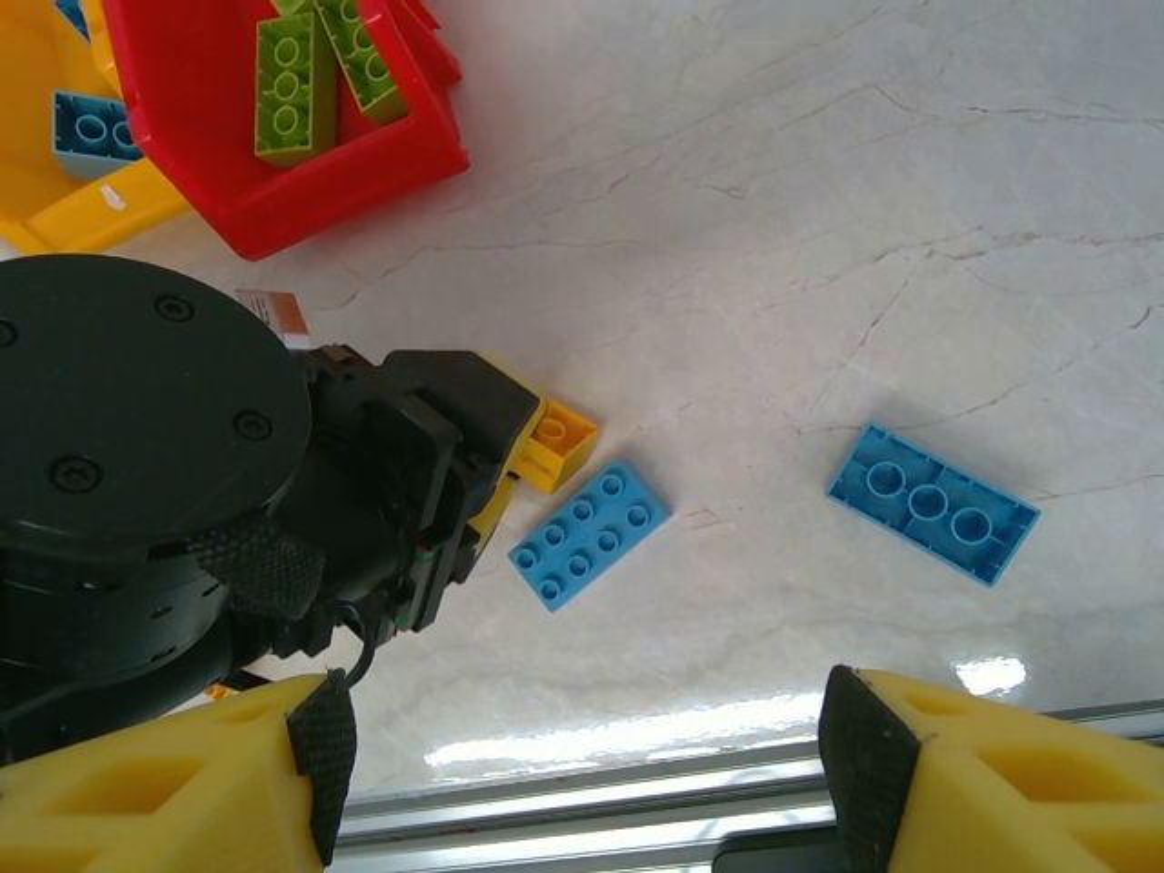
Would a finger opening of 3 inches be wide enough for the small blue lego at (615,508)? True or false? True
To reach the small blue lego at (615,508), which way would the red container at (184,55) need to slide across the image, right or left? Right
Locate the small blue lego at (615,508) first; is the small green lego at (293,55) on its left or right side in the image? Left
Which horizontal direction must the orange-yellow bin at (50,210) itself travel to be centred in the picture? Right
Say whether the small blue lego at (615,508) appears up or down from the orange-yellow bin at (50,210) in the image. Down
